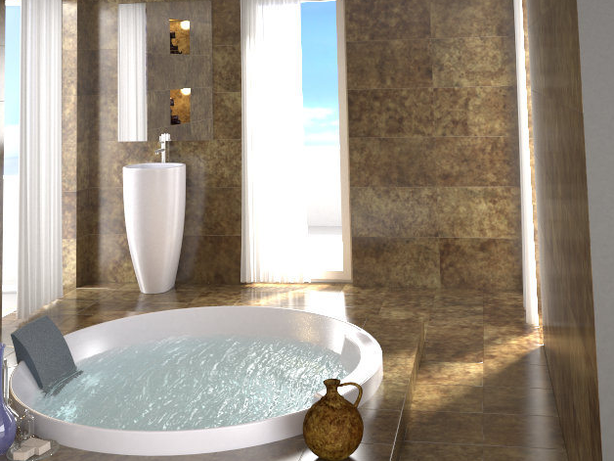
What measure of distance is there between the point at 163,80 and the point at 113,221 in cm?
115

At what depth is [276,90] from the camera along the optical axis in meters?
6.37

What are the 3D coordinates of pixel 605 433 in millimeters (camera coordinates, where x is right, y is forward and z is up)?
(798, 2476, -518)

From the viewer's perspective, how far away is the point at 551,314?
165 inches

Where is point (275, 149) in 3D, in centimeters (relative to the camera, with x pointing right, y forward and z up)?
(-24, 643, 59)

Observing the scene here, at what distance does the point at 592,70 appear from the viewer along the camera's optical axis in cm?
230

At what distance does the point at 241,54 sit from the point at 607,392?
14.6 feet

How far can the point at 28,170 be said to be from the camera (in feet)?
19.2

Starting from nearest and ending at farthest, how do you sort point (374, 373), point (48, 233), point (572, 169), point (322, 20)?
point (572, 169)
point (374, 373)
point (48, 233)
point (322, 20)

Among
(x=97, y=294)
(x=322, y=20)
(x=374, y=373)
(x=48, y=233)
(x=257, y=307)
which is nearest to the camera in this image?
(x=374, y=373)

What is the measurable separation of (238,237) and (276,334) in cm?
160

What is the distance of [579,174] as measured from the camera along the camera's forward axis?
254cm

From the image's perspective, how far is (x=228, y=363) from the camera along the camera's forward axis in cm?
472

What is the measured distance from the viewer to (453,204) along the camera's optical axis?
20.5 feet

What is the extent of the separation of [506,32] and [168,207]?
108 inches

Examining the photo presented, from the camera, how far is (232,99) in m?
6.46

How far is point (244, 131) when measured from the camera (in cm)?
645

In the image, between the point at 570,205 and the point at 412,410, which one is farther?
the point at 412,410

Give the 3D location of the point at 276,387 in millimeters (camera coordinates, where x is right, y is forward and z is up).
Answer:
(-143, 4390, -709)

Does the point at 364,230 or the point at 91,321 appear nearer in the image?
the point at 91,321

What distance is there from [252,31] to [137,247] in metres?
1.76

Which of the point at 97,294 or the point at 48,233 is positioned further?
the point at 97,294

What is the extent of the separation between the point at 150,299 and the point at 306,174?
3134mm
